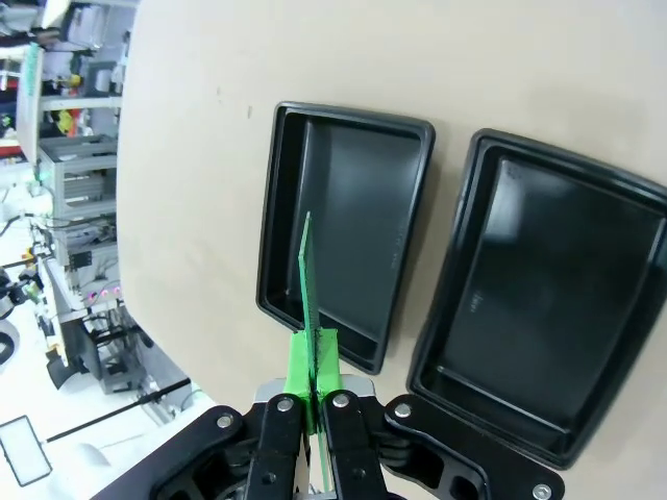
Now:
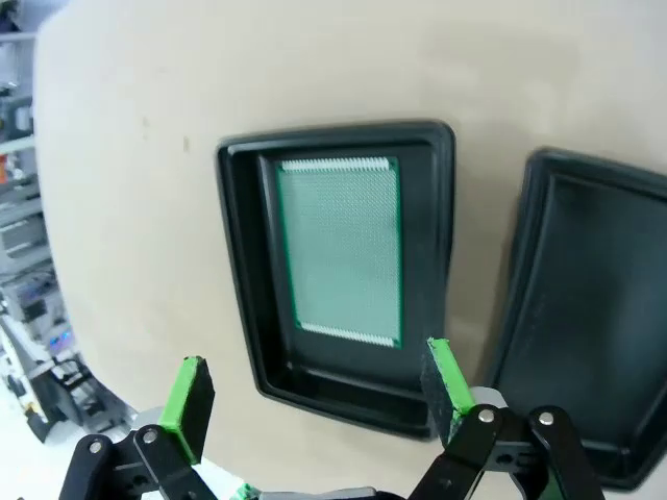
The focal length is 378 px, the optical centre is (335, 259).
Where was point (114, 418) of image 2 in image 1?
[132, 381]
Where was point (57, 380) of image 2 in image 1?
[86, 332]
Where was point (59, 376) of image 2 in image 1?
[89, 330]
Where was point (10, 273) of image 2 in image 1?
[65, 219]
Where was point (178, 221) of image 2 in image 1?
[231, 171]
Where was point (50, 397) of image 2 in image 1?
[76, 346]
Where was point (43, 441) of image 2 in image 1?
[58, 387]
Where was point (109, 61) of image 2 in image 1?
[199, 39]
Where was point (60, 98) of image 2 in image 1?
[151, 62]
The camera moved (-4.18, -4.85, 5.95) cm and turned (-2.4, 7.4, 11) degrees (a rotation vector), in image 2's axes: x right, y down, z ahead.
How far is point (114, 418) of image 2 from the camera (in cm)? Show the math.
In image 1: (132, 381)
Lens distortion: too large to triangulate
Estimated depth: about 268.5 cm
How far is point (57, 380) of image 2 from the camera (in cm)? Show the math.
In image 1: (86, 332)
Lens distortion: too large to triangulate
Estimated depth: about 199.5 cm
